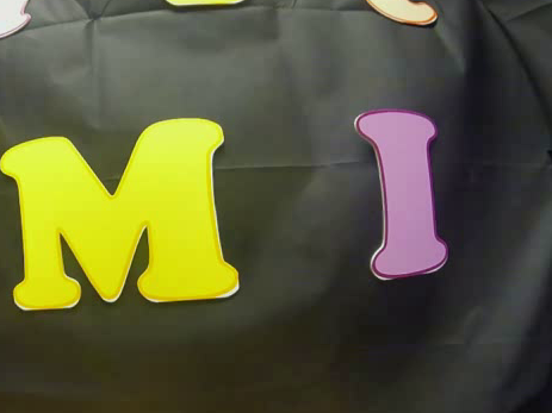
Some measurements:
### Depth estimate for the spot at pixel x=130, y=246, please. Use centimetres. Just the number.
51.7

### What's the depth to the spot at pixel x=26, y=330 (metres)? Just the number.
0.470

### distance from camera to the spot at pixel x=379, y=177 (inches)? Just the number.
23.9

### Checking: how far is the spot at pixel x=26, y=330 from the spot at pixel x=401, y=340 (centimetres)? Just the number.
63.2

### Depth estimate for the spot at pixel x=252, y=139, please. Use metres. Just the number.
0.581

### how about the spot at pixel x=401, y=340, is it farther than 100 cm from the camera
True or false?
false

